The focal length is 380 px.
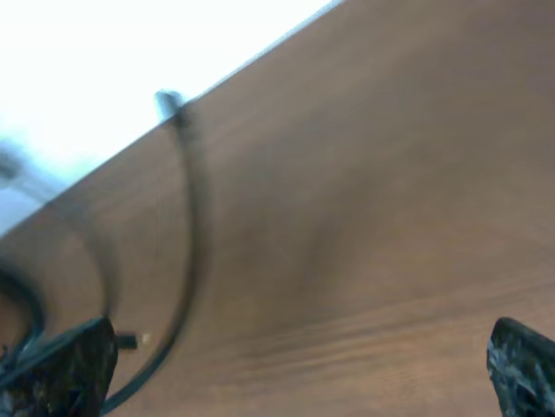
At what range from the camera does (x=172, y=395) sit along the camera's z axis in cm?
43.3

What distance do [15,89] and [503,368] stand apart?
0.663 m

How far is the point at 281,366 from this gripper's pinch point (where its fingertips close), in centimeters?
29.2

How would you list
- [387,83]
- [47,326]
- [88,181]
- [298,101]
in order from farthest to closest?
[88,181], [47,326], [298,101], [387,83]

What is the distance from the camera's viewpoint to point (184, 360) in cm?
44.0

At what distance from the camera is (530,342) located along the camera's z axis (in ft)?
0.247

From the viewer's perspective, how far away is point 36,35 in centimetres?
48.4

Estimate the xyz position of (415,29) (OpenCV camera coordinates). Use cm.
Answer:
(15.0, -19.4, 39.5)

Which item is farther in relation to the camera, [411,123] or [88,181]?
[88,181]

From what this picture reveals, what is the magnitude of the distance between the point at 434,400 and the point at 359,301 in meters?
0.096

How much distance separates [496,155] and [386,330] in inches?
6.87

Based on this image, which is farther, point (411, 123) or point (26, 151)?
point (26, 151)

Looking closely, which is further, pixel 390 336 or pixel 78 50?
pixel 78 50

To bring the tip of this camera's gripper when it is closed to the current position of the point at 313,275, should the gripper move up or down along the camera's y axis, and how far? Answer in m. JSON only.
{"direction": "down", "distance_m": 0.032}

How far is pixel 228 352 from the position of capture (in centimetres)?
40.6

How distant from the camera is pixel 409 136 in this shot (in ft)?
1.176

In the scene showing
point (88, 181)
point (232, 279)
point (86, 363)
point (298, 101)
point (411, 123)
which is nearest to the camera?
point (86, 363)

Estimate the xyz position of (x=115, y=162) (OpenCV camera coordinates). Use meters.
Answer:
(-0.291, -0.082, 0.694)

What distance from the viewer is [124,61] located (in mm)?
530

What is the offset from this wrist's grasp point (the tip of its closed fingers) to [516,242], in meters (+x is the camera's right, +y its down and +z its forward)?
(0.177, -0.008, 0.181)

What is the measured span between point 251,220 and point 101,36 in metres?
0.310

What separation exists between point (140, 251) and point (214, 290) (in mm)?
170

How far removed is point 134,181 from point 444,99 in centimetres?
49.0

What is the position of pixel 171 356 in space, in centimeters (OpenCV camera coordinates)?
(-12.5, 17.5, 45.3)

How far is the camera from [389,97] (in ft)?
1.272

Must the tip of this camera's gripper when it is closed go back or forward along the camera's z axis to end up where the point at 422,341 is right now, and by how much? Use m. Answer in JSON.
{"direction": "forward", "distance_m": 0.199}

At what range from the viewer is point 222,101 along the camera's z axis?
22.03 inches
